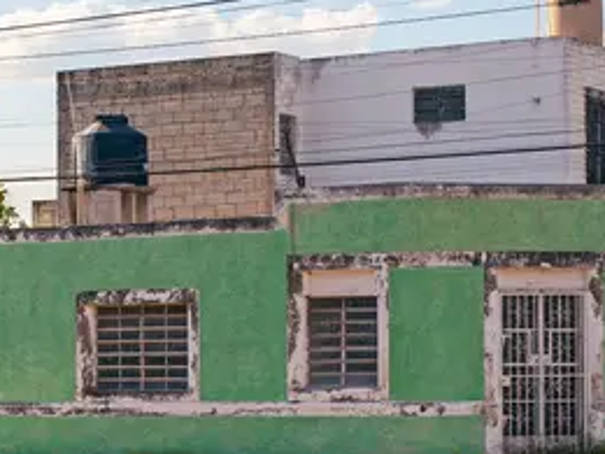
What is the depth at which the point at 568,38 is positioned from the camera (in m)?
39.7

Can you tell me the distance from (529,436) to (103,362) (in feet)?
22.0

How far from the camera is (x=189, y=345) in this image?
2815 cm

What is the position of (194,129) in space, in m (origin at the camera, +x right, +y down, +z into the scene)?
(-2.31, -2.09, 41.88)

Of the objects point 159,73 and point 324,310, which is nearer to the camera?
point 324,310

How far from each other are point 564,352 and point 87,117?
19829mm

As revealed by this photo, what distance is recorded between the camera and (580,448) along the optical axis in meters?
26.1

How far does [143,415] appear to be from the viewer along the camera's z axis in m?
28.3

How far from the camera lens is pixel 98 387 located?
95.1ft

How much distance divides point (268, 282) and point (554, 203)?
416 cm

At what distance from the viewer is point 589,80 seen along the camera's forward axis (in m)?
39.4

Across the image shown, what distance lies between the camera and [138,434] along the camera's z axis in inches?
1117

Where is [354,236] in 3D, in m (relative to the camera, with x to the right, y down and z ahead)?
(0.72, 0.13, 26.75)

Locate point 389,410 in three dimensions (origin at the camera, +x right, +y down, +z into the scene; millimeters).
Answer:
(1182, 2494, 26388)

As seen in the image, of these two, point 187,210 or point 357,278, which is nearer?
point 357,278

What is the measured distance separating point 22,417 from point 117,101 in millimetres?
15041

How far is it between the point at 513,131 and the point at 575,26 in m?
3.44

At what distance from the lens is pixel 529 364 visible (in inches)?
1034

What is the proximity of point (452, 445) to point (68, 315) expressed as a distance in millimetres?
6492

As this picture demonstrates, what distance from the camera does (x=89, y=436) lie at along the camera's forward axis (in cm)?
2884

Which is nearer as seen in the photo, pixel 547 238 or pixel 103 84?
pixel 547 238
